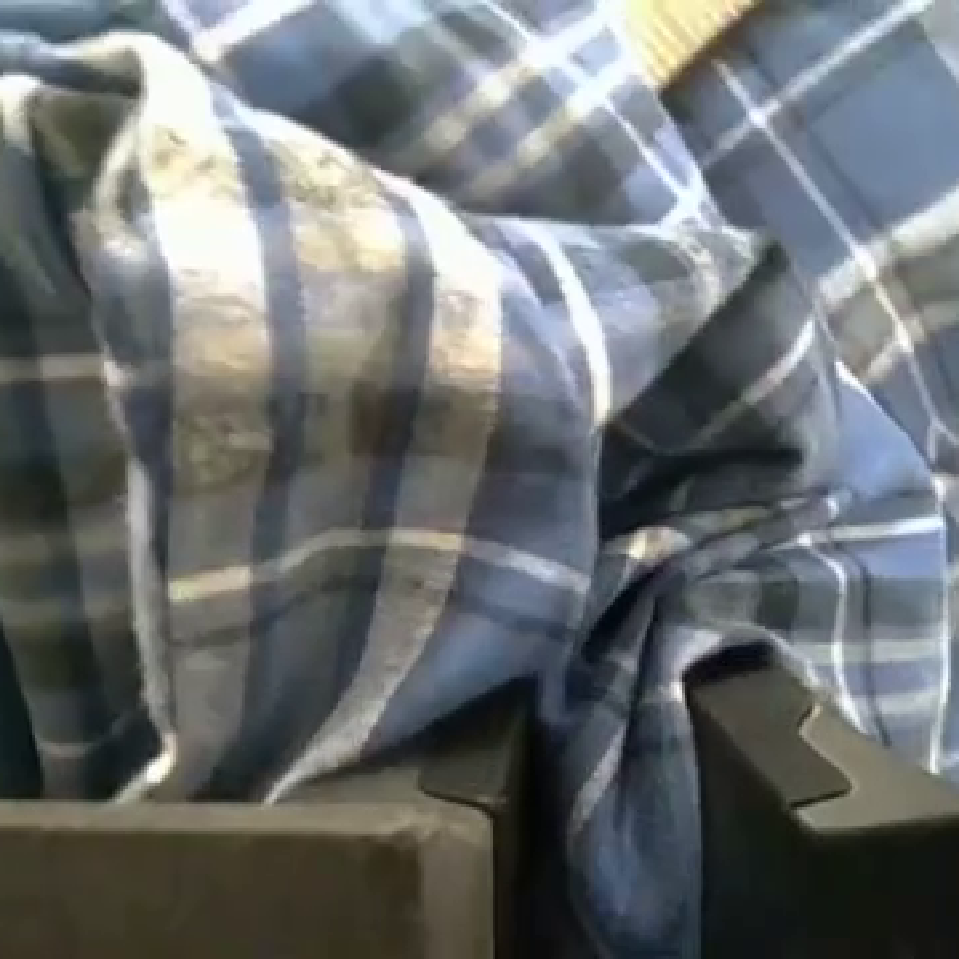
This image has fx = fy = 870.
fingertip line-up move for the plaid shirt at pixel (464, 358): Left 1.4 cm, up 4.0 cm
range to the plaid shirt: 7.6 cm
